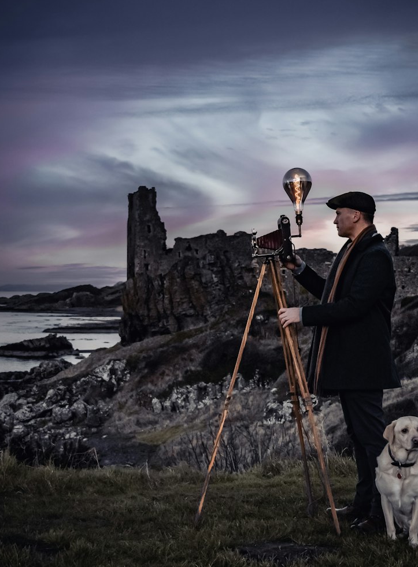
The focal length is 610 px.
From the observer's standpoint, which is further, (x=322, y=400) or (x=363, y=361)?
(x=322, y=400)

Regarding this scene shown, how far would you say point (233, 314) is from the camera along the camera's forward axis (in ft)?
144

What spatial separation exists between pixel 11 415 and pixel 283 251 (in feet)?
106

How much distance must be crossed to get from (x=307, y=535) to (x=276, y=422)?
706 inches

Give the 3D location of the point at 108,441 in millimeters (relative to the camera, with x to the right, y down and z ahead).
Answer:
(-4574, 7226, 27904)

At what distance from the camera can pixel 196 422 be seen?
89.6 feet

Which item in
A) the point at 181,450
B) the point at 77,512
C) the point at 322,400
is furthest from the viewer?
the point at 322,400

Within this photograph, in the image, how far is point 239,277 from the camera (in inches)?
2293

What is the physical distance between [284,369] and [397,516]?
27107mm

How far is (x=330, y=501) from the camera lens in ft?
17.7

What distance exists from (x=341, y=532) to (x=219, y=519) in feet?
4.05

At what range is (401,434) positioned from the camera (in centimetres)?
499

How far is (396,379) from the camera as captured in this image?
18.3ft

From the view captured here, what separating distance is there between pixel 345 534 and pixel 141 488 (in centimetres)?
318

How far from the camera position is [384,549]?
483 centimetres

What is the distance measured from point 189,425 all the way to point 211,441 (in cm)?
823

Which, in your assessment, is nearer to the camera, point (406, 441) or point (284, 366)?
point (406, 441)

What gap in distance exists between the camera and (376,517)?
5496mm

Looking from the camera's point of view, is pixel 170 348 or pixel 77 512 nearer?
pixel 77 512

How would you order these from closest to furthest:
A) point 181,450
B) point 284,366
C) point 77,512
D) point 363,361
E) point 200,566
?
point 200,566
point 363,361
point 77,512
point 181,450
point 284,366

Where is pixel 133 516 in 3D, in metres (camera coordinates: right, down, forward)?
(-0.77, 2.40, 6.28)

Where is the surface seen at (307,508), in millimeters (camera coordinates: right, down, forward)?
(1004, 2306, 6149)

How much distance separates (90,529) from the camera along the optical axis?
5883mm
